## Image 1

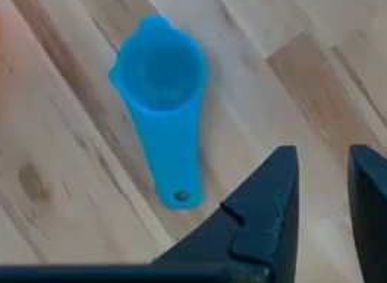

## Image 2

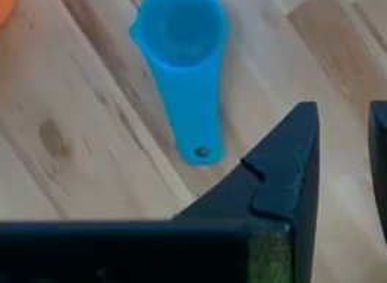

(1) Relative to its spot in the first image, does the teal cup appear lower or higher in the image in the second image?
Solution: Higher.
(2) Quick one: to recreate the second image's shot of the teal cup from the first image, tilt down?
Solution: Yes.
